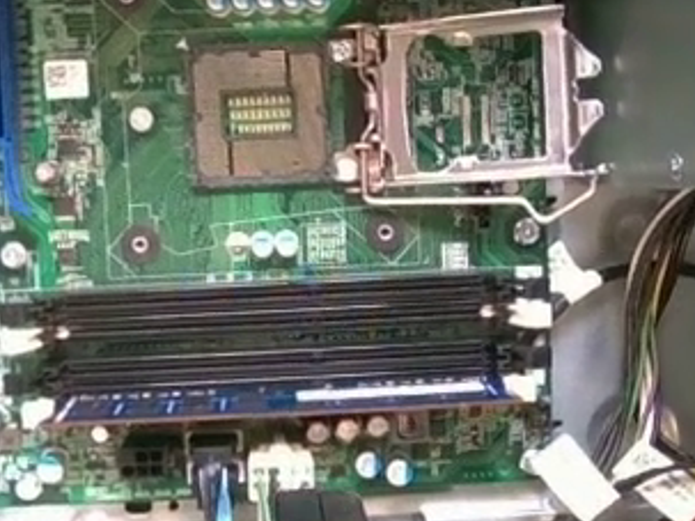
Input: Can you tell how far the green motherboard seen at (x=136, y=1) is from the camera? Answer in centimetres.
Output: 27.4
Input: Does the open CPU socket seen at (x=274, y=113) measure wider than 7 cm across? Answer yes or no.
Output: No.
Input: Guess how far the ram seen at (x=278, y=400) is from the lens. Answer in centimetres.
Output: 26.4
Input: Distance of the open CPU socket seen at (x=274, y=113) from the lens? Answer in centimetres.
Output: 27.5
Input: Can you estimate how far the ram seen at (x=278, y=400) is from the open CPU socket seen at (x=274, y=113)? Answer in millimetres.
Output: 85
